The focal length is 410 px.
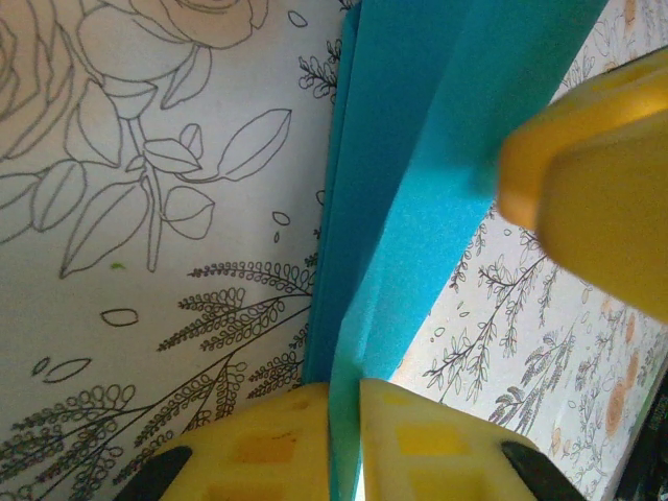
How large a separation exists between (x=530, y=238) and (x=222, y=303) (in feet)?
0.434

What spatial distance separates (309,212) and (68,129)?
0.046 meters

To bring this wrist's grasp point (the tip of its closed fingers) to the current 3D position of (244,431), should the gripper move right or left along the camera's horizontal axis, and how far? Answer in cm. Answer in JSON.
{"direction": "left", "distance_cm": 1.8}

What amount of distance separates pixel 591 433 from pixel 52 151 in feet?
0.973

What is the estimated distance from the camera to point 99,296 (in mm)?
63

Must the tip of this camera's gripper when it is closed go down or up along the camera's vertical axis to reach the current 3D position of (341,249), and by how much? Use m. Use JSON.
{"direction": "up", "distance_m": 0.035}

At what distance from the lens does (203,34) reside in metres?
0.070

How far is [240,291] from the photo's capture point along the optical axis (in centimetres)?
7.9

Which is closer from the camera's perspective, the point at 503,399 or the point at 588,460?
the point at 503,399

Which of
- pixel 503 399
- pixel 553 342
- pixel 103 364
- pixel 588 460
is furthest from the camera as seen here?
pixel 588 460

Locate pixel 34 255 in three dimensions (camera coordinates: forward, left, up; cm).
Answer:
(5.7, 4.3, -0.1)

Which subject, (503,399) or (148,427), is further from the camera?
(503,399)

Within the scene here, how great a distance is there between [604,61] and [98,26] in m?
0.228

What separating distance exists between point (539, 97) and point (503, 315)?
0.282 feet

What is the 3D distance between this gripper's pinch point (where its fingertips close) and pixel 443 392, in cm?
5.0

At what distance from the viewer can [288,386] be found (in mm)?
89

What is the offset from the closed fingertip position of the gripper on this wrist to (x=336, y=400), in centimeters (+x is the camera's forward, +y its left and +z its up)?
(-0.9, 0.2, 0.3)

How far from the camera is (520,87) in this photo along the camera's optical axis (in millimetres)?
91

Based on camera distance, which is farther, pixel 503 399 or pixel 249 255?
pixel 503 399

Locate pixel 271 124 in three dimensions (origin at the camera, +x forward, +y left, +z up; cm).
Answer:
(8.1, 1.3, 2.5)

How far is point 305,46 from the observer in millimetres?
84

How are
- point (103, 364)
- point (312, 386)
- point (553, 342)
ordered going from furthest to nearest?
point (553, 342) > point (312, 386) > point (103, 364)

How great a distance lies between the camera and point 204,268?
7.4 centimetres

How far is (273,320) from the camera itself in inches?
3.35

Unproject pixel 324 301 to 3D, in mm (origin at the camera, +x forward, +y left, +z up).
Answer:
(90, 3, -11)

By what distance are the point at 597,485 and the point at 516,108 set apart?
11.19 inches

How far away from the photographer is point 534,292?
0.170 metres
